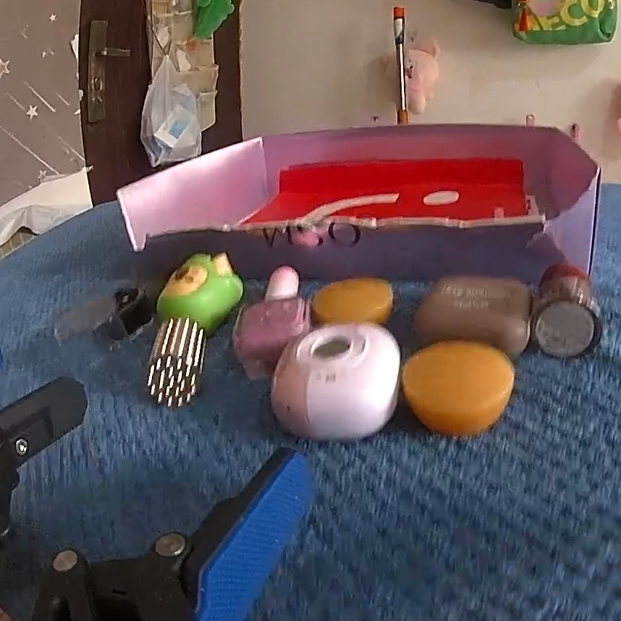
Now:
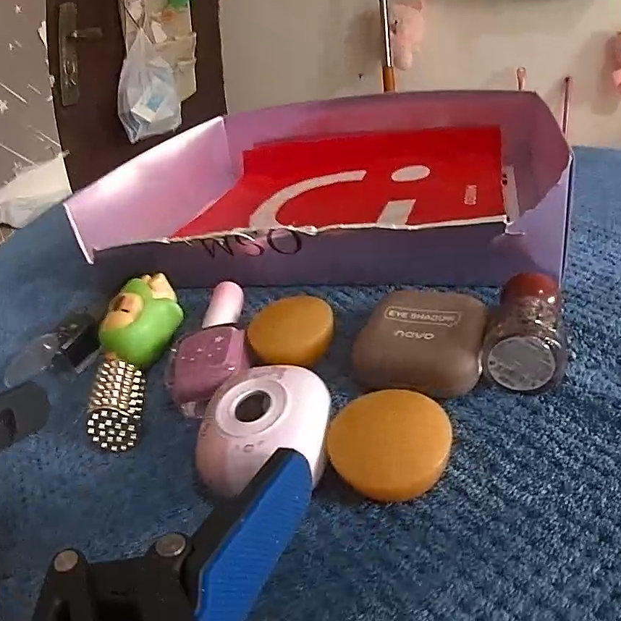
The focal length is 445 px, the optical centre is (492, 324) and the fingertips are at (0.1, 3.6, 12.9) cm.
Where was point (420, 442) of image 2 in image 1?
[487, 376]
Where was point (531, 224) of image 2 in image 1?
[564, 226]
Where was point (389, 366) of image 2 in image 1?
[450, 327]
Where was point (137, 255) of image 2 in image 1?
[192, 242]
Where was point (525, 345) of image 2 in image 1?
[569, 311]
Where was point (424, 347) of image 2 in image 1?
[480, 313]
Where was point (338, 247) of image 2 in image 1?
[392, 242]
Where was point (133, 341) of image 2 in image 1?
[195, 308]
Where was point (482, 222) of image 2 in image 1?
[524, 222]
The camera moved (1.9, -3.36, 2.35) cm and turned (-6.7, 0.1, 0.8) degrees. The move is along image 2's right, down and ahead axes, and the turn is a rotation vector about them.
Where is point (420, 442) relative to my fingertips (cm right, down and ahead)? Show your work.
Match in image 1: (487, 376)
Lens distortion: small
With the camera's turn undone = (487, 376) rotated by (6.7, -0.1, -0.8) degrees = (487, 324)
Shift in y = 324 − 442 = -118 px
Pixels from centre = 324 − 324 = 0 px
Depth = (focal length × move down − pixels from centre × move ahead) ÷ shift = (445 × (-3.36) − 0 × 2.35) ÷ (-118) = (-1495.2 − 0) ÷ (-118) = -1495.2 ÷ (-118) = 12.7 cm
Right of the camera = (x − centre x) × depth ÷ focal length = (420 − 492) × 12.7 ÷ 445 = -2.1 cm
Down from the camera = (y − centre y) × depth ÷ focal length = (442 − 324) × 12.7 ÷ 445 = 3.4 cm
Offset = (right, down, depth) − fingertips = (-2.1, 3.4, 12.7) − (0.1, 3.6, 12.9) = (-2.2, -0.2, -0.2) cm
Between the fingers? maybe
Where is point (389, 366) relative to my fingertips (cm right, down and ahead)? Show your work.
Match in image 1: (450, 327)
Lens distortion: small
With the camera's turn undone = (450, 327) rotated by (6.7, -0.1, -0.8) degrees = (449, 275)
Shift in y = 275 − 366 = -91 px
Pixels from centre = 275 − 324 = -49 px
Depth = (focal length × move down − pixels from centre × move ahead) ÷ shift = (445 × (-3.36) − (-49) × 2.35) ÷ (-91) = (-1495.2 − (-115.15)) ÷ (-91) = -1380.05 ÷ (-91) = 15.2 cm
Right of the camera = (x − centre x) × depth ÷ focal length = (389 − 492) × 15.2 ÷ 445 = -3.5 cm
Down from the camera = (y − centre y) × depth ÷ focal length = (366 − 324) × 15.2 ÷ 445 = 1.4 cm
Offset = (right, down, depth) − fingertips = (-3.5, 1.4, 15.2) − (0.1, 3.6, 12.9) = (-3.6, -2.2, 2.3) cm
Between the fingers? no
